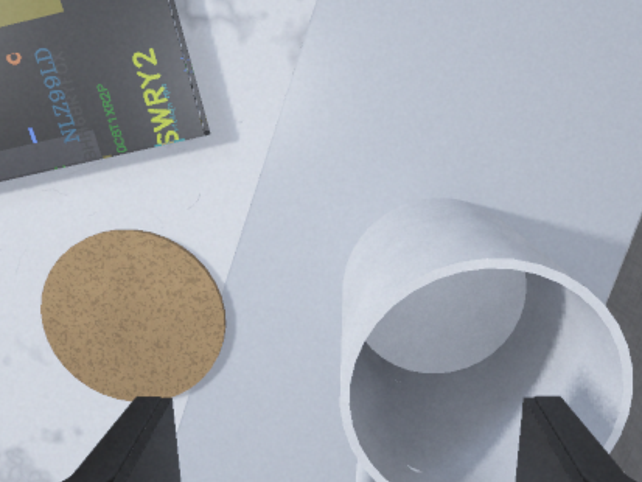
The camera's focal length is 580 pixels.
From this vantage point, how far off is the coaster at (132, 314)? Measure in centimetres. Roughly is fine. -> 29 centimetres or so.
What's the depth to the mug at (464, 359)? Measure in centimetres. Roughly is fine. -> It's about 28 centimetres away.
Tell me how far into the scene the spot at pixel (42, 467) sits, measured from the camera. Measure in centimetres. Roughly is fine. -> 31 centimetres.
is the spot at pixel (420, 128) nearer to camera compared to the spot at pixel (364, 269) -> no
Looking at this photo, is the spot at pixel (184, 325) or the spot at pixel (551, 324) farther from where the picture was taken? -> The spot at pixel (184, 325) lies farther out.
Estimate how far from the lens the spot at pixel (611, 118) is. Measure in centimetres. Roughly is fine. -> Roughly 26 centimetres from the viewpoint.
